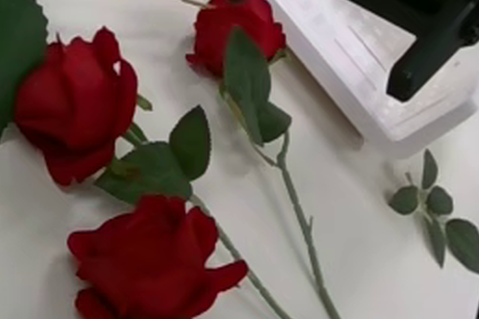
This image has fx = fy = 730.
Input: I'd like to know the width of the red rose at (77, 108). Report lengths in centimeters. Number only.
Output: 7.9
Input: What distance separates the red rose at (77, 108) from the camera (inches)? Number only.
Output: 16.4
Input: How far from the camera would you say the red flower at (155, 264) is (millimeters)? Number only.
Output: 374
